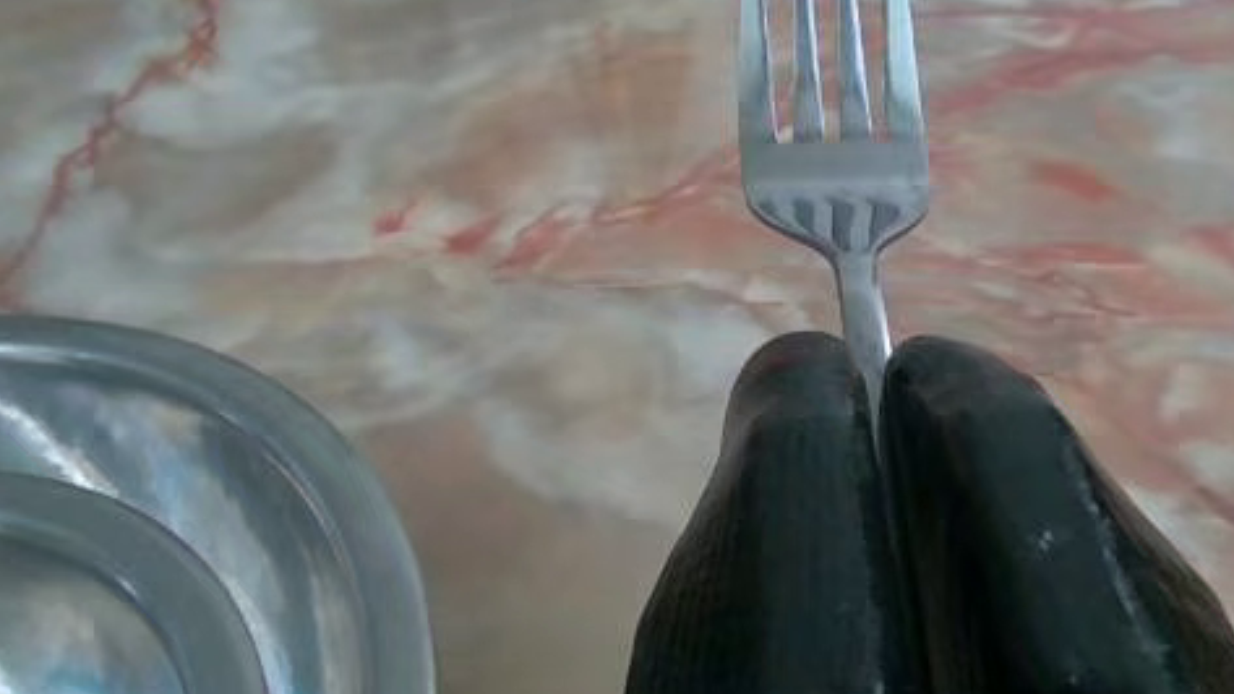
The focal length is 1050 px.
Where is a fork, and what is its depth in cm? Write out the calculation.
Location: (836, 176)
Edge pixels: (744, 170), (926, 160)
Size in pixels = sqrt((926 - 744)^2 + (170 - 160)^2) = 182 px
Actual size: about 2.3 cm
Depth = focal length * actual size / size in pixels = 1050 * 2.3 / 182 = 13.3 cm
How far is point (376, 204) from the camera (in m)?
0.288
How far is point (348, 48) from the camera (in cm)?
36.6
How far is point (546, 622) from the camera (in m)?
0.182
